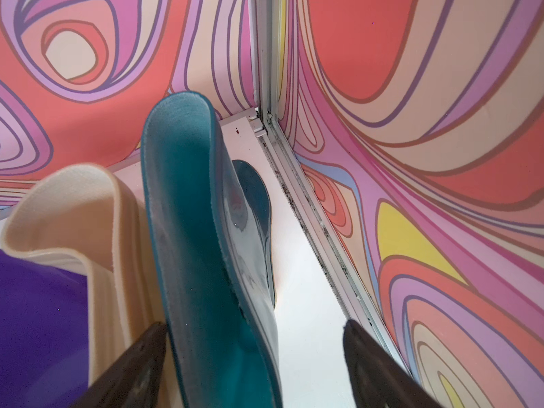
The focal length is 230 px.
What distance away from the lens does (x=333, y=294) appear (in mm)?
355

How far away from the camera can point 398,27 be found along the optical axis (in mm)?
161

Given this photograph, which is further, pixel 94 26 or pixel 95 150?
pixel 95 150

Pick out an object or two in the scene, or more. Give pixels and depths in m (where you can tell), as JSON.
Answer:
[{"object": "leaning teal boot", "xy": [195, 229]}, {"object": "frame rail", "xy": [315, 219], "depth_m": 0.433}]

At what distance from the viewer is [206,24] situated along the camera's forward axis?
1.064ft

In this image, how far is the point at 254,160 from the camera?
0.43m

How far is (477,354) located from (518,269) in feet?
0.34

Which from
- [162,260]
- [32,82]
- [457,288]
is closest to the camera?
[162,260]

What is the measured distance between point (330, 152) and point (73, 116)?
1.314ft

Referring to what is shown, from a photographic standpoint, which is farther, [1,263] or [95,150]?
[95,150]

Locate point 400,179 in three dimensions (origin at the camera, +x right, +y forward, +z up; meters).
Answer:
(0.114, 0.214, 0.021)

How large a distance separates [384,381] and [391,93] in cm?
18.5

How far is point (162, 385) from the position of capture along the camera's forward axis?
0.262 ft

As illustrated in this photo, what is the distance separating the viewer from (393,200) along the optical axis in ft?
0.77

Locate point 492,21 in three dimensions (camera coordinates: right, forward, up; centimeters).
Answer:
(10.3, 11.5, 8.0)

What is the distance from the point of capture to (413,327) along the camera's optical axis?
291mm

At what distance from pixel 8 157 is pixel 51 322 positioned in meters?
0.35

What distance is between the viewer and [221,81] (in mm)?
410
